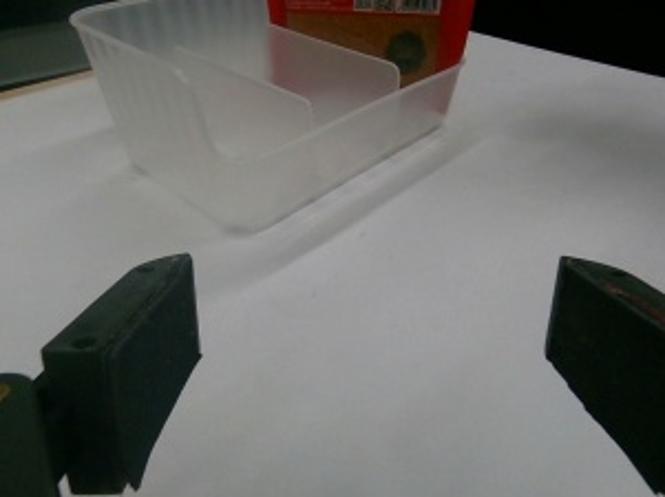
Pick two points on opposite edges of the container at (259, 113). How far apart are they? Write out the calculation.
Real span ≈ 18.2 cm
Edge pixels: (85, 47), (378, 161)
Span in the image = √((378 − 85)² + (161 − 47)²) = 314 px
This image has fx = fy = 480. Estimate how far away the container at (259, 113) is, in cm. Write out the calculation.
Depth = focal length × real span ÷ span in the image = 480 × 18.2 ÷ 314 = 27.8 cm
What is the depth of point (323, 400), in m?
0.190
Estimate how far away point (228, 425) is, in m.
0.181
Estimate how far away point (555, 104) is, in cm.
41.6
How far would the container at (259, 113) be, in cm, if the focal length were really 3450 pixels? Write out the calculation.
Depth = focal length × real span ÷ span in the image = 3450 × 18.2 ÷ 314 = 200.0 cm
